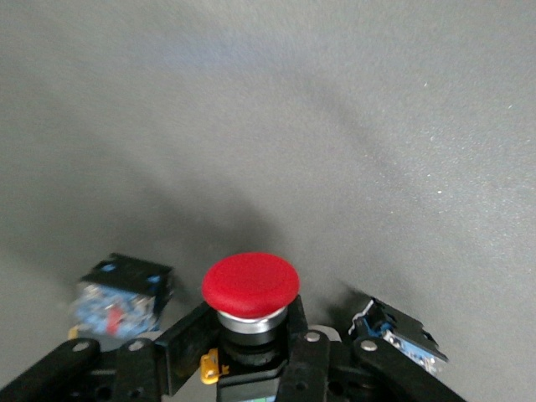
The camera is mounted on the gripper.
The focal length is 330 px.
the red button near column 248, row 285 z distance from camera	13 cm.
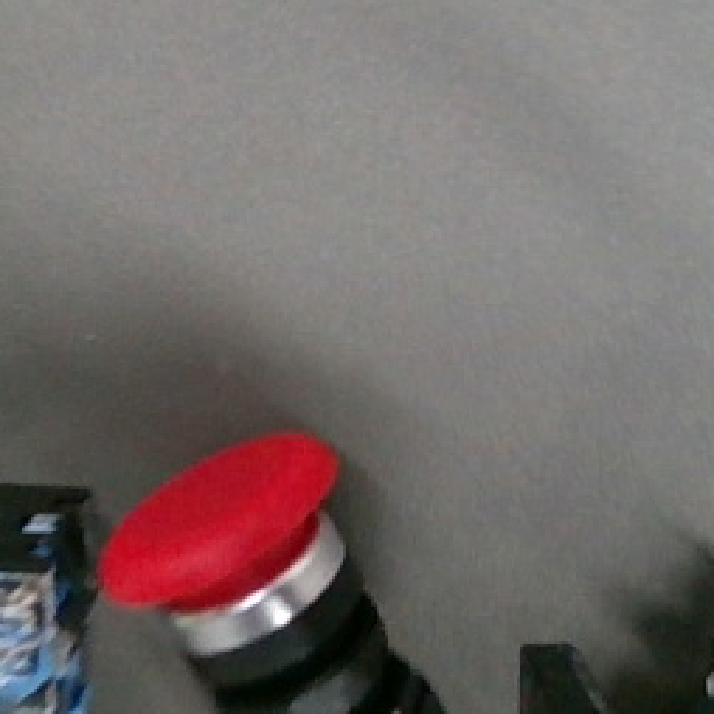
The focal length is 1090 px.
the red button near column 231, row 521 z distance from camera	15 cm.
